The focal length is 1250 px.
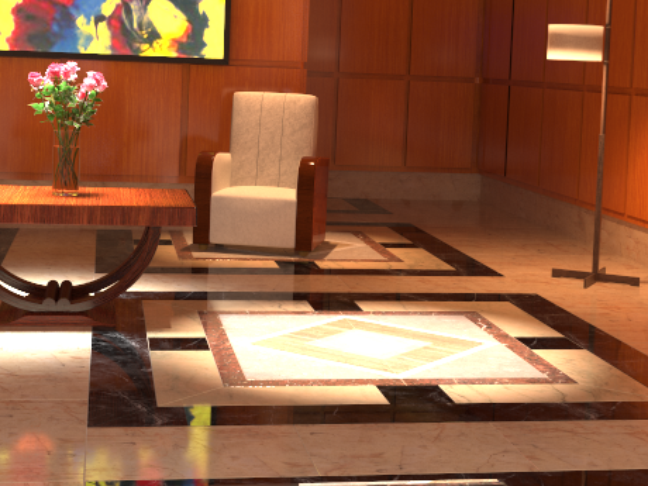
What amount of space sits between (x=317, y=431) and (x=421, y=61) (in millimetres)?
7129

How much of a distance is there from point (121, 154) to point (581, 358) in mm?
4065

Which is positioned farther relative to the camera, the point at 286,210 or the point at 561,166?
the point at 561,166

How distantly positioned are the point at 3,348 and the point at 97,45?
3.56 meters

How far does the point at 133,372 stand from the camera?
4689 mm

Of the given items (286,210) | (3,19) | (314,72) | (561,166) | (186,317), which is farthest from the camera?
(314,72)

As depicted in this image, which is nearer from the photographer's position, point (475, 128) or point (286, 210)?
point (286, 210)

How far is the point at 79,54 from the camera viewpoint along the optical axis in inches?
318

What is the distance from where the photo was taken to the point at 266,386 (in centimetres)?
456

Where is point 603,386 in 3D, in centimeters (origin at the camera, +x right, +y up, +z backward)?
(105, -54, -475)

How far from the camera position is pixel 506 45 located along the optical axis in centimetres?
1021

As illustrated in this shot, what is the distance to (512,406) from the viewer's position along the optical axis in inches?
174

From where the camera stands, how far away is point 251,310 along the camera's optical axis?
19.4ft

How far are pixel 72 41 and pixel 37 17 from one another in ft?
0.88

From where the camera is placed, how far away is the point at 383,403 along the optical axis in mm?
4401

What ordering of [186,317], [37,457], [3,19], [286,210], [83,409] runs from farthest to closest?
[3,19], [286,210], [186,317], [83,409], [37,457]

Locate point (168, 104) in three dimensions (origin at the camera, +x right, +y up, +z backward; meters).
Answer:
(-1.04, 0.92, -8.30)

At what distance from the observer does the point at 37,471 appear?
3573 millimetres

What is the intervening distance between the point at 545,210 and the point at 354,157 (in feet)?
6.63

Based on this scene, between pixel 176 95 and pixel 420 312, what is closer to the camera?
pixel 420 312

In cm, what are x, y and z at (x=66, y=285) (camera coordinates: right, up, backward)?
(-117, -19, -574)

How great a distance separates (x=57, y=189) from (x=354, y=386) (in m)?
1.78

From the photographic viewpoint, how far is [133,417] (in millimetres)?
4119
